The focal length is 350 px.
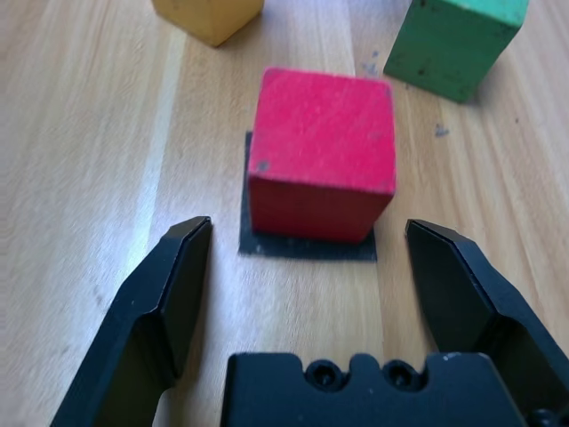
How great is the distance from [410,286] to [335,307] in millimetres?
28

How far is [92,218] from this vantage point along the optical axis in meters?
0.125

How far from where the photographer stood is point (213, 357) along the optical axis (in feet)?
0.354

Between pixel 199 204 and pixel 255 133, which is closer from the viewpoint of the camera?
pixel 255 133

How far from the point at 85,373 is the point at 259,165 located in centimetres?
5.9

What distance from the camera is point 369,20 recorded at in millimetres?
178

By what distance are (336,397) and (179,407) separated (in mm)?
69

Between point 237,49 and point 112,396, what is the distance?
150 mm

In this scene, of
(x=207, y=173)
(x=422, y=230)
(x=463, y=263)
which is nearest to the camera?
(x=463, y=263)

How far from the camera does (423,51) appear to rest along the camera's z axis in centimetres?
14.6

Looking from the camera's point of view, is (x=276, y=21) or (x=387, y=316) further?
(x=276, y=21)

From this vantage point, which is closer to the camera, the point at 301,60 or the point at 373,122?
the point at 373,122

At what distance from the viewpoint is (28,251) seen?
0.119 metres

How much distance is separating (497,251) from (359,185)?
0.073 m

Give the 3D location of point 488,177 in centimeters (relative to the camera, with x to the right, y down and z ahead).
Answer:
(8.5, -1.4, 14.2)

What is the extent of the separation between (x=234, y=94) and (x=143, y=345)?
4.35 inches

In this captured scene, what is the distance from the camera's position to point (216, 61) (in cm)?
16.1

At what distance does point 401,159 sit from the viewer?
0.143m

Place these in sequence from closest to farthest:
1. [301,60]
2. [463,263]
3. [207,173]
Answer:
[463,263] → [207,173] → [301,60]

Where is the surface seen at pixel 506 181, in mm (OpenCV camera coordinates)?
(92, -13, 141)

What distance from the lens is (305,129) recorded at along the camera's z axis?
98mm

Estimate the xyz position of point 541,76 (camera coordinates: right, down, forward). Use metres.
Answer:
(0.127, -0.066, 0.168)

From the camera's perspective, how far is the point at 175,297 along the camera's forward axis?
89 millimetres
